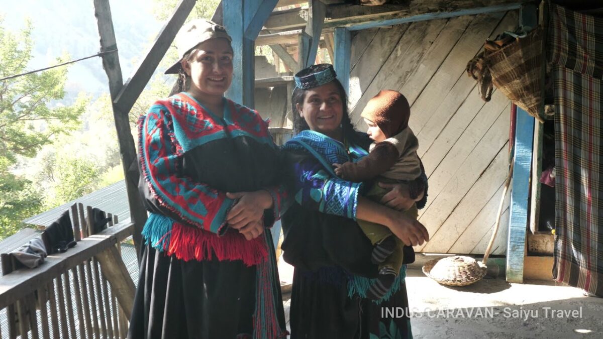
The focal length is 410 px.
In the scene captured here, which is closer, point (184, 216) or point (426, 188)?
point (184, 216)

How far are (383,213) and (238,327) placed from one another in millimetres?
676

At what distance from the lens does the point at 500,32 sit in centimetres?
369

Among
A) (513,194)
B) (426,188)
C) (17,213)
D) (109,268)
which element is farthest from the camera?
(17,213)

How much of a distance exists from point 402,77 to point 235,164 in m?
2.99

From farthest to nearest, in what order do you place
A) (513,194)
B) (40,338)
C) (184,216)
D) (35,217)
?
(35,217)
(513,194)
(40,338)
(184,216)

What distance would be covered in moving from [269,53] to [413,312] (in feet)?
70.3

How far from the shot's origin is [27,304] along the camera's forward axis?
1649 mm

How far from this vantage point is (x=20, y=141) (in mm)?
15461

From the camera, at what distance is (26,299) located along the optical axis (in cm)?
165

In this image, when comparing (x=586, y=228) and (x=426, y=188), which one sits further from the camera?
(x=586, y=228)

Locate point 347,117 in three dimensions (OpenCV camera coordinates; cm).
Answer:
(20, -23, 178)

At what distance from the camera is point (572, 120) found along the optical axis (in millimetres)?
2883

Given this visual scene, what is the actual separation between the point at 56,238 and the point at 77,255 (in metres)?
0.12

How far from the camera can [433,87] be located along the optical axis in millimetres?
3949

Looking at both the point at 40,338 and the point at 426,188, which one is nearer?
the point at 426,188

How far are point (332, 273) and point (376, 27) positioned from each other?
3000 millimetres

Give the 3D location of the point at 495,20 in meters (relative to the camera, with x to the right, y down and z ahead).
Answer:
(1.76, -1.35, 3.70)

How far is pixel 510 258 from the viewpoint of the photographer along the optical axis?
3.79 metres

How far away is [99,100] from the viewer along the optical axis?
976 inches

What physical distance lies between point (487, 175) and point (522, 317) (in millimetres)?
1343

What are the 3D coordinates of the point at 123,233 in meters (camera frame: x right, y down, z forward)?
(-0.94, 0.34, 2.16)

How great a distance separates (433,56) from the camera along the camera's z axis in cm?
389
